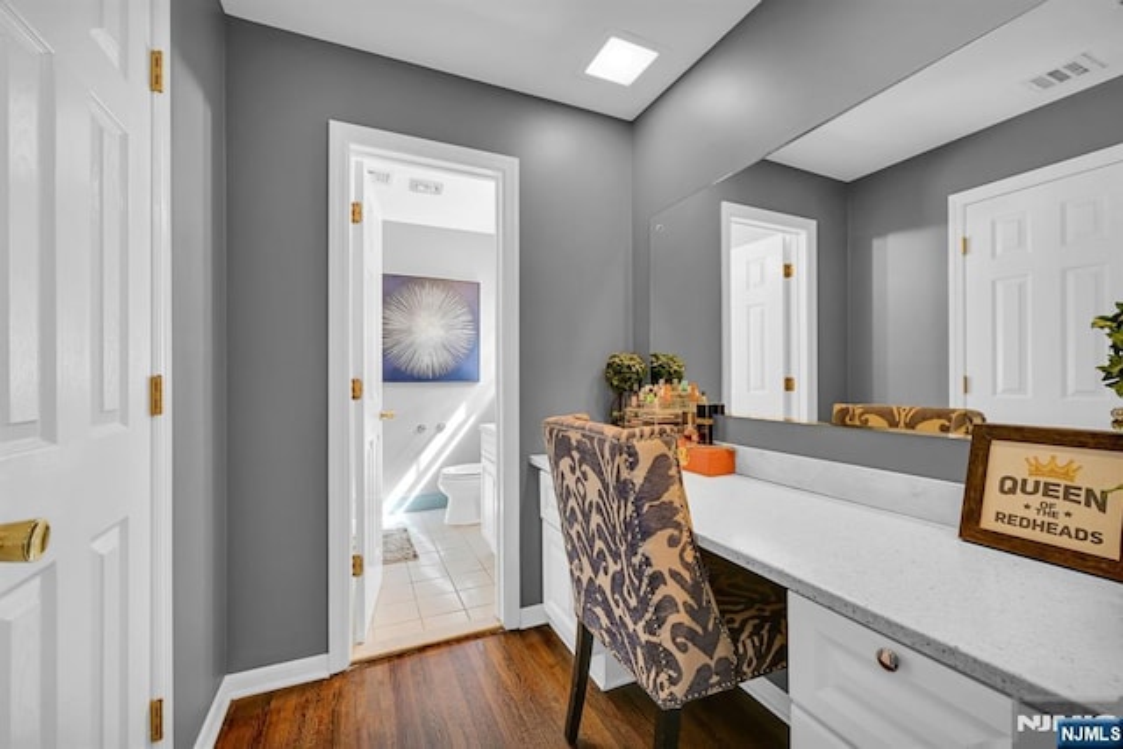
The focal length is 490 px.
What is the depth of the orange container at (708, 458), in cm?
188.9
